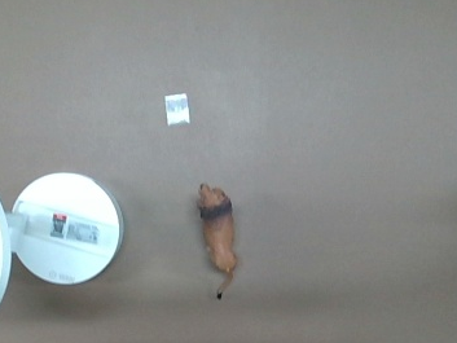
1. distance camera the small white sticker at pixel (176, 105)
0.539 meters
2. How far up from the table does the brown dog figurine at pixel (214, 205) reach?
0.064 meters
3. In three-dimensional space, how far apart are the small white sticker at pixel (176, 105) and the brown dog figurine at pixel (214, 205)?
0.128 meters
